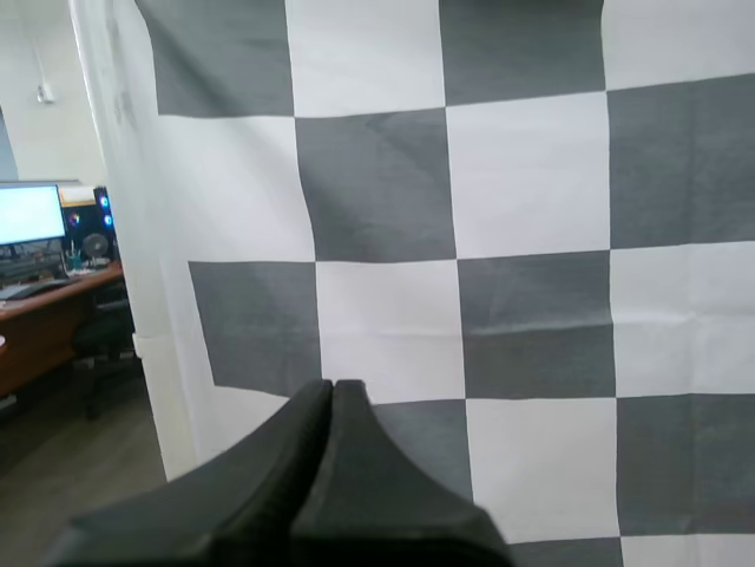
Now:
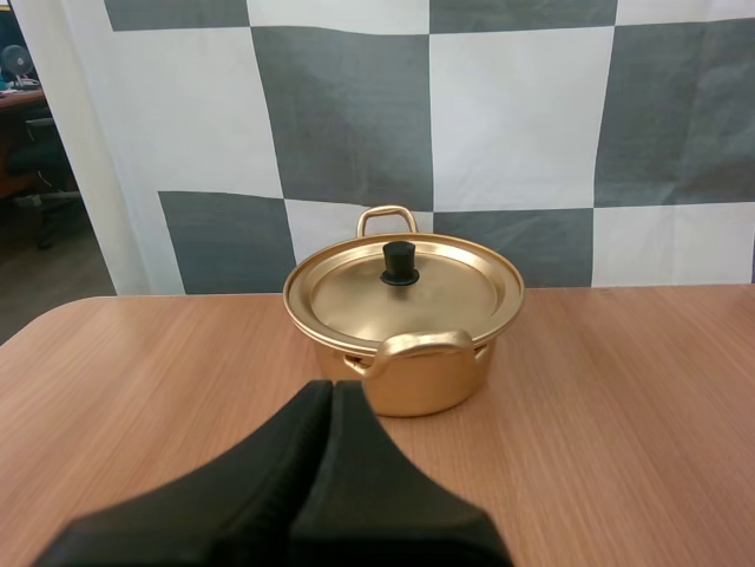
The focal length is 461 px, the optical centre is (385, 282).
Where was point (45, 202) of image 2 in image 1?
[99, 367]
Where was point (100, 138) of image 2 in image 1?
[194, 458]
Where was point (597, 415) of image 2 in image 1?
out of view
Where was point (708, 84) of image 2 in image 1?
[703, 439]
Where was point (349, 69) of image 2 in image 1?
[403, 428]
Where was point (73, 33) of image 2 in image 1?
[186, 389]
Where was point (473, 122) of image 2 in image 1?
[507, 467]
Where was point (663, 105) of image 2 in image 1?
[668, 454]
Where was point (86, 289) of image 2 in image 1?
[128, 467]
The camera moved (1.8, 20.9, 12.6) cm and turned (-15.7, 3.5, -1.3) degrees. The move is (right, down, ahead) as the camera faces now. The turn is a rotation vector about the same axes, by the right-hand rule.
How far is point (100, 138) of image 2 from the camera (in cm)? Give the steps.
Match in image 1: (194, 458)
Lens distortion: small
Without the rotation = (194, 458) rotated by (15.7, -3.5, 1.3) degrees = (171, 322)
Disparity in y = 322 - 138 = 184 px
Pixels from centre = 322 - 282 = 40 px
Depth = (focal length * move down - pixels from centre * move ahead) / disparity = (461 * 20.9 - 40 * 12.6) / 184 = (9634.9 - 504) / 184 = 9130.9 / 184 = 49.6 cm
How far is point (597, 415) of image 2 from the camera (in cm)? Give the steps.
Match in image 1: out of view, so can't triangulate
Depth by eye ≈ 30.6 cm
